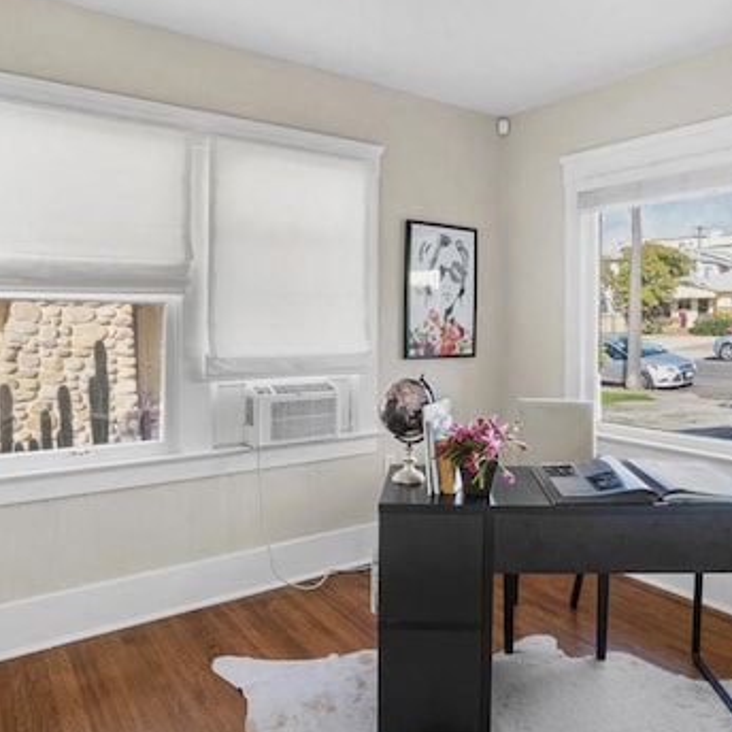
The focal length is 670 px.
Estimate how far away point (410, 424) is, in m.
2.354
